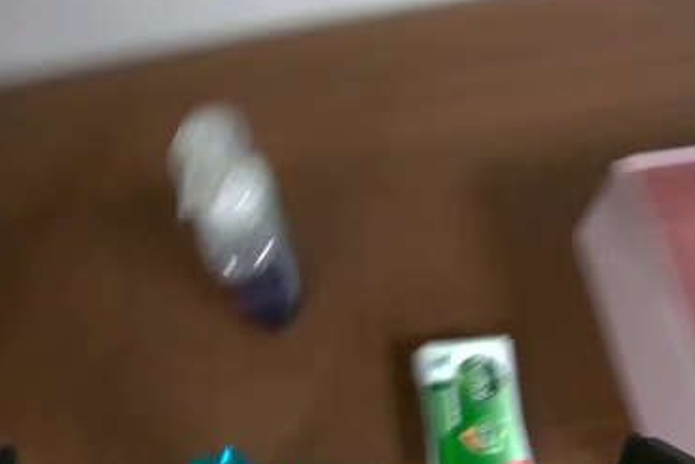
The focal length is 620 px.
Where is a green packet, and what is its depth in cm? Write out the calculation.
Position in the image: (466, 372)
Edge pixels: (425, 421), (519, 409)
Size in the image = √((519 - 425)² + (421 - 409)²) = 95 px
Physical size ≈ 5.5 cm
Distance from the camera = focal length × physical size / size in the image = 620 × 5.5 / 95 = 35.9 cm
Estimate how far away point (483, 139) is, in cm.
48.1
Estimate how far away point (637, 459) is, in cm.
9.1
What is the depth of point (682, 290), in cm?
41.1
